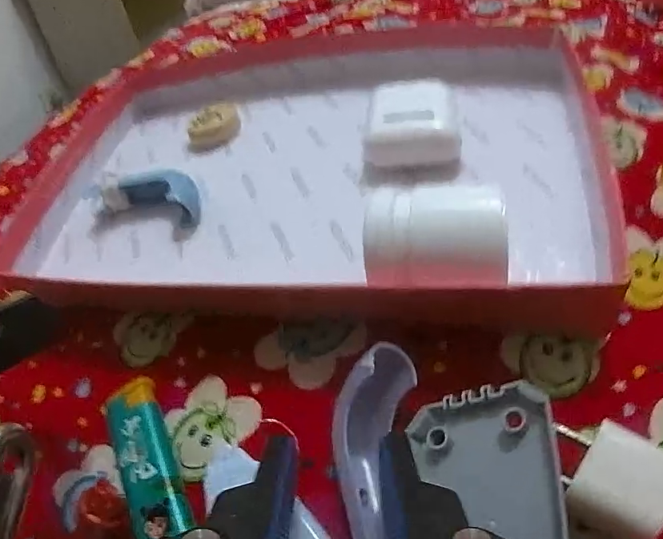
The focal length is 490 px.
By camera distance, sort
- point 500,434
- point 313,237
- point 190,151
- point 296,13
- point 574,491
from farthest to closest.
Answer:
point 296,13 → point 190,151 → point 313,237 → point 500,434 → point 574,491

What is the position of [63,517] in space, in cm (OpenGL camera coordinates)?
(-10.6, -9.3, -15.3)

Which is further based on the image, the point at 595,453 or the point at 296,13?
the point at 296,13

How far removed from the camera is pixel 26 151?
37.0 centimetres

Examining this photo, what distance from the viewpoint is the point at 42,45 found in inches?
51.25

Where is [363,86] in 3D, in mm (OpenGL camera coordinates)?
(18, 106, -271)

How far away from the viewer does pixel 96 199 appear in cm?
27.0

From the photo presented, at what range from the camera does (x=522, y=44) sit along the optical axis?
0.762 ft

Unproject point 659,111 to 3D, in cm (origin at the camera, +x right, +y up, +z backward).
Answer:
(17.2, 8.9, -21.1)

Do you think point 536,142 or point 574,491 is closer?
point 574,491

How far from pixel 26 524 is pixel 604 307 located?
0.756ft

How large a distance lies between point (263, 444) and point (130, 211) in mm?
157

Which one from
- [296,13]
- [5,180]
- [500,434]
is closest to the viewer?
[500,434]

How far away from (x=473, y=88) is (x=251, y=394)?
19.4 centimetres

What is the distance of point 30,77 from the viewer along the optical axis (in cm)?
129.3

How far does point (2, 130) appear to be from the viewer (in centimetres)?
123.5

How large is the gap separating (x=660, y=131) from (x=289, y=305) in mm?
199

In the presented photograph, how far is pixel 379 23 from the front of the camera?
36.1 centimetres

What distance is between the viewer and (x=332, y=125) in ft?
0.829

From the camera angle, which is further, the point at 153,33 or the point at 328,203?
the point at 153,33

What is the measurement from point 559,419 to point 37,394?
0.712ft

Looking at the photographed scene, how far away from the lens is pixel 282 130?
0.858 ft

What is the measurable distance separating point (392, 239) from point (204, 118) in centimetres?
17.4
